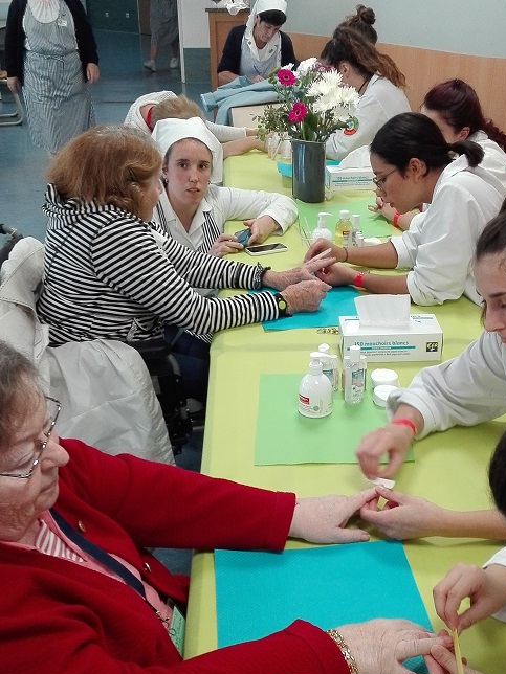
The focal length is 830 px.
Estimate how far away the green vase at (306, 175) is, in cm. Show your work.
Edge pixels: (308, 141), (308, 203)
Real size ≈ 26.3 cm
Apparent size = 203 - 141 = 62 px
Depth = focal length × real size / apparent size = 830 × 26.3 / 62 = 352.1 cm
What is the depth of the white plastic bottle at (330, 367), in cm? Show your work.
Edge pixels: (323, 343), (336, 391)
Real size ≈ 11.9 cm
Apparent size = √((336 - 323)² + (391 - 343)²) = 50 px
Depth = focal length × real size / apparent size = 830 × 11.9 / 50 = 197.5 cm
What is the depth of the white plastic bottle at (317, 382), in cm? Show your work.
Edge pixels: (316, 352), (314, 419)
Real size ≈ 15.2 cm
Apparent size = √((316 - 314)² + (419 - 352)²) = 67 px
Depth = focal length × real size / apparent size = 830 × 15.2 / 67 = 188.3 cm
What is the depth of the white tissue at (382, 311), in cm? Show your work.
Edge pixels: (356, 311), (410, 311)
Real size ≈ 14.5 cm
Apparent size = 410 - 356 = 54 px
Depth = focal length × real size / apparent size = 830 × 14.5 / 54 = 222.9 cm
